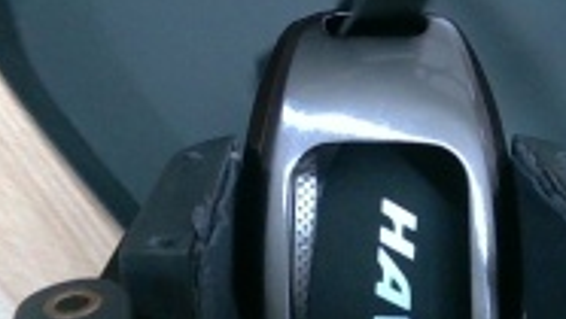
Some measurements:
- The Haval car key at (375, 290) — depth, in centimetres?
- The depth is 9 cm.
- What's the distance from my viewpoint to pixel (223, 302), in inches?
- It's about 3 in away.
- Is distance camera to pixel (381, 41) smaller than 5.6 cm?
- No.
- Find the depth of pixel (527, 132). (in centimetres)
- About 16 cm.
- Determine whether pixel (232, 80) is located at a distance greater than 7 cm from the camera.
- Yes.
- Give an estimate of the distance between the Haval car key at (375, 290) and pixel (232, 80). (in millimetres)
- Straight line: 89 mm.
